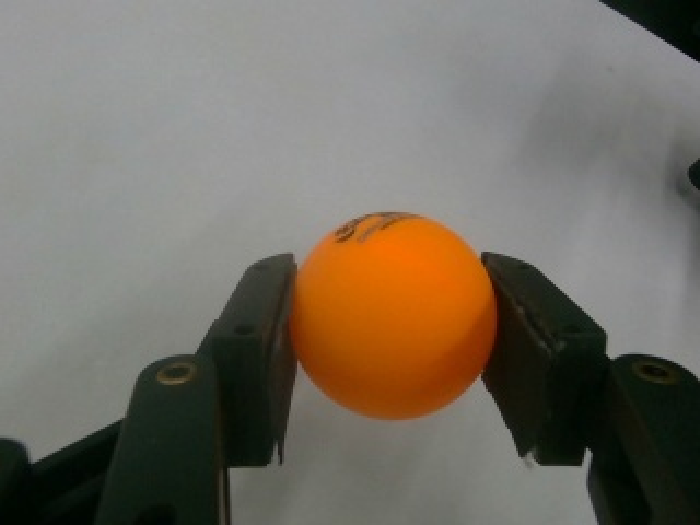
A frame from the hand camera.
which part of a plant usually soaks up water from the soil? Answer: the roots usually soak up water from the soil.
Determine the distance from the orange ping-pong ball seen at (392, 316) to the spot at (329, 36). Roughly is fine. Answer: Looks like 211 mm.
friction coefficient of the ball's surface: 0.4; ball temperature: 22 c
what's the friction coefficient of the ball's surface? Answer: the friction coefficient of the ball's surface is 0.4.
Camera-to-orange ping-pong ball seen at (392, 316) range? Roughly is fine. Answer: The orange ping-pong ball seen at (392, 316) sits about 71 mm away.
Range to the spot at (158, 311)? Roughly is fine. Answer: Looks like 145 mm.
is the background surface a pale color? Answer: yes, it's pale grey
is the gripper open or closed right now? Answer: it's partly open, with its jaws closed around the ball.
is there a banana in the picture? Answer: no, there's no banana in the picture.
